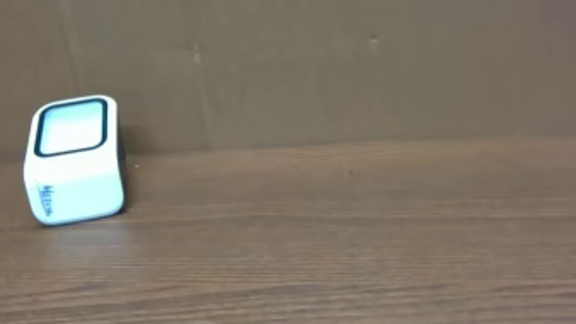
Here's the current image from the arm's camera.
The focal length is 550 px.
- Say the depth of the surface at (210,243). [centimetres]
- 47 centimetres.
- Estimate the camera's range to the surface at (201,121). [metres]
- 0.64 metres.
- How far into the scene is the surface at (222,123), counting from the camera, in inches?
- 25 inches.
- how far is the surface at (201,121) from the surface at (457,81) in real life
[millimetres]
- 284 millimetres.
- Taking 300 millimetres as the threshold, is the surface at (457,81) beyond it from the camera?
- Yes.
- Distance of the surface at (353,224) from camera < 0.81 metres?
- Yes.
